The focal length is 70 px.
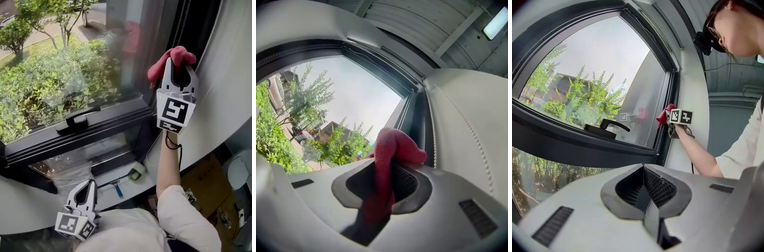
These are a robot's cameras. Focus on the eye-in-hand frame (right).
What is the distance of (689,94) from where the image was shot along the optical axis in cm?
47.7

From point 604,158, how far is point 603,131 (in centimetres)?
9.1

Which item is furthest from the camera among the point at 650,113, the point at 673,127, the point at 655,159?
the point at 650,113

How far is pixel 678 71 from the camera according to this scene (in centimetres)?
58.4

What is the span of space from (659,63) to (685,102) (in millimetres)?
471

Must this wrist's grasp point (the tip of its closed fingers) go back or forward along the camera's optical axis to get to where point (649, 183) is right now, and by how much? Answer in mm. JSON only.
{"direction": "back", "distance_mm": 24}

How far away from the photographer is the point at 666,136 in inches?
18.29

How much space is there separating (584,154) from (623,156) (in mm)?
137

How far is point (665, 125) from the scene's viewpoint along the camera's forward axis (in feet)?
1.540

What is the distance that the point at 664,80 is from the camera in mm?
596

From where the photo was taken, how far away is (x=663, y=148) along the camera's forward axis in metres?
0.448

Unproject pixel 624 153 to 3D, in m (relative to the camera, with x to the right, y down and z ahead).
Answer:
(-0.052, 0.109, 0.279)

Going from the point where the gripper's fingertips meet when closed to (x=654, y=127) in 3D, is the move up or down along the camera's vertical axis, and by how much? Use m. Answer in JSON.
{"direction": "up", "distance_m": 0.047}

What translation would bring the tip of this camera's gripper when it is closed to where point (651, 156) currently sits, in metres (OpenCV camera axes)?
(0.064, 0.122, 0.301)

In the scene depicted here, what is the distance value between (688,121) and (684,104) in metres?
0.292

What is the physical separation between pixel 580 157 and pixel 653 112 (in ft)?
1.652

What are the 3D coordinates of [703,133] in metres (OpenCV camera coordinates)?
(0.383, 0.047, 0.346)

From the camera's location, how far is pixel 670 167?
40.2cm

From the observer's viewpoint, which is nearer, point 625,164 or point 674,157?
point 625,164

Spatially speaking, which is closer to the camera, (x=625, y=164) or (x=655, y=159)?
(x=625, y=164)

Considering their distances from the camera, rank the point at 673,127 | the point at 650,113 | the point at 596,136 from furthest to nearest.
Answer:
the point at 650,113, the point at 673,127, the point at 596,136

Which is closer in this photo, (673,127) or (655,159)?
(673,127)

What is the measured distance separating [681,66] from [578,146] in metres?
0.951

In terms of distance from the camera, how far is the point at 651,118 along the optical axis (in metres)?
0.535

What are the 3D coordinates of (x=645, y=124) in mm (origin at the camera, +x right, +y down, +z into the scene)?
(58, -12, 531)

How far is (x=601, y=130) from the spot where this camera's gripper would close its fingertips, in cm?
19.5

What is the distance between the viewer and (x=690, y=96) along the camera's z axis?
1.540 feet
